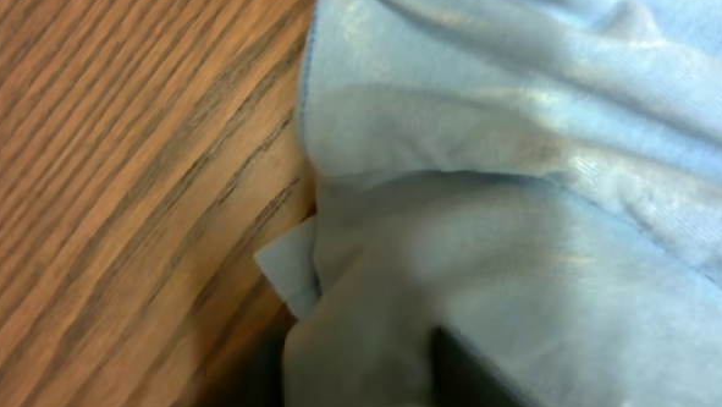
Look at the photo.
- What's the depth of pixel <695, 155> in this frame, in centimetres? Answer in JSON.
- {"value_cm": 9.5}
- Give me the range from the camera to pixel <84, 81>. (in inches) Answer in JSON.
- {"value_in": 4.0}
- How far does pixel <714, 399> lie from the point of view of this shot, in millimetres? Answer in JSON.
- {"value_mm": 96}
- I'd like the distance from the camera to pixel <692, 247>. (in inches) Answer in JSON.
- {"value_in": 3.7}
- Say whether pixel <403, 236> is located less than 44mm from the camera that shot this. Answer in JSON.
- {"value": false}
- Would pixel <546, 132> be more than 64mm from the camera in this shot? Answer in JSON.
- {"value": true}
